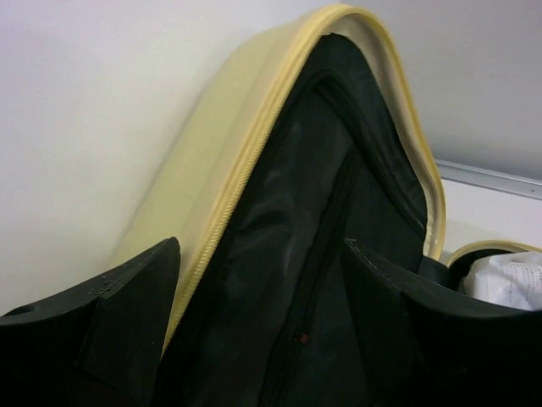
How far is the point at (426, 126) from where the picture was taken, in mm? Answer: Approx. 616 mm.
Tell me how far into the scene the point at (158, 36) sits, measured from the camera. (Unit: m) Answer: Approx. 0.193 m.
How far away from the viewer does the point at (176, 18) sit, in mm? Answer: Approx. 201 mm.
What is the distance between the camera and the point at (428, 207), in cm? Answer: Approx. 43.0 cm.
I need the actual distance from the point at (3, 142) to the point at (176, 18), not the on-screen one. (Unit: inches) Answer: Approx. 4.7 in.
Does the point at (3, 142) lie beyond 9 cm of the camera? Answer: Yes.
